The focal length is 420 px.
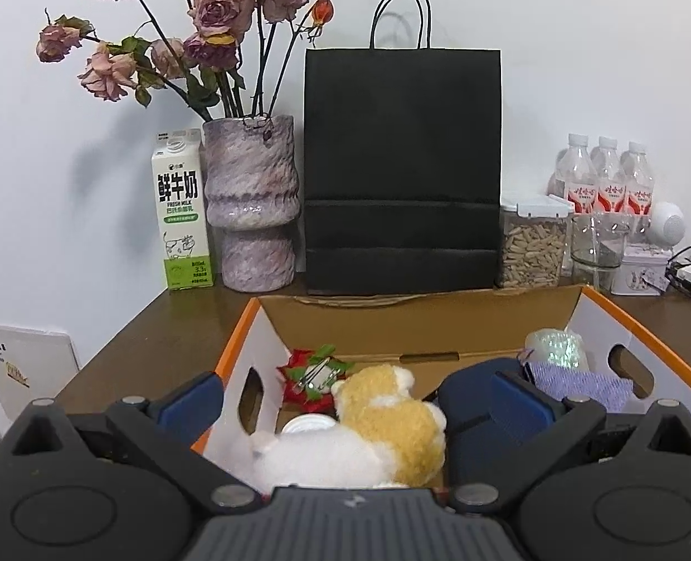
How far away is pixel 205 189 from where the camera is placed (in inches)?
21.90

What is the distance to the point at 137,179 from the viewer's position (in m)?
0.65

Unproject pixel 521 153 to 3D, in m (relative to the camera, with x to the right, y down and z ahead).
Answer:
(0.280, -0.201, 0.599)

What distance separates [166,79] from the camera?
0.46 meters

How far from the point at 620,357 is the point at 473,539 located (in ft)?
1.11

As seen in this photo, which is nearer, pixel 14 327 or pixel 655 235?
pixel 655 235

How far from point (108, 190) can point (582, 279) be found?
0.80 meters

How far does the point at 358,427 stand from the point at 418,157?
0.37 meters

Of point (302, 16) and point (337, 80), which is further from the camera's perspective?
point (302, 16)

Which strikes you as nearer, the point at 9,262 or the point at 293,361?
the point at 293,361

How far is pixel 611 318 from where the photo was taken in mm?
328

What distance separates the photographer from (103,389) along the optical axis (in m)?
0.35

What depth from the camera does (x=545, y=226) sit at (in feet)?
1.73

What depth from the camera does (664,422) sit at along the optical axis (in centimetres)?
7.3

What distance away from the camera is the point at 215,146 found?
51.1 centimetres

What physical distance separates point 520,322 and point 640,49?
22.36 inches

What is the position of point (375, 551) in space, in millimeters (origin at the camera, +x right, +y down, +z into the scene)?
(4, 36, 47)
